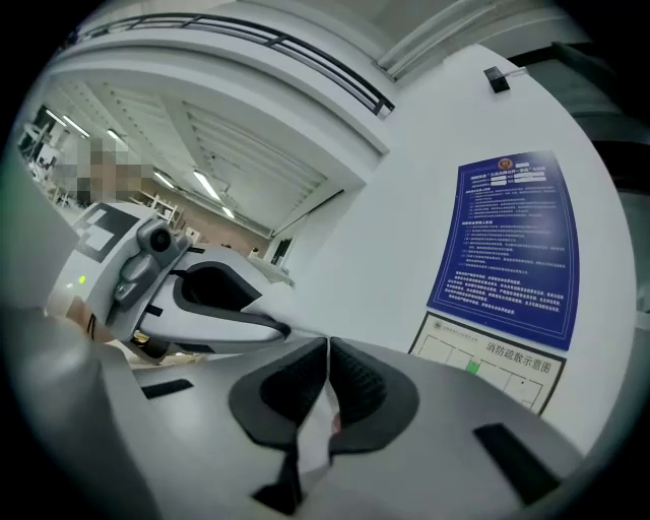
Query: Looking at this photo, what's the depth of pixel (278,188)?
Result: That's 2.11 m.
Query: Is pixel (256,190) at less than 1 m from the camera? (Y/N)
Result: N
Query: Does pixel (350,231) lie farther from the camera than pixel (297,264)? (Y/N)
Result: N
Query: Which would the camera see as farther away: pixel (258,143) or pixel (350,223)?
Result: It's pixel (258,143).
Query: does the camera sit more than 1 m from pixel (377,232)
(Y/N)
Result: N
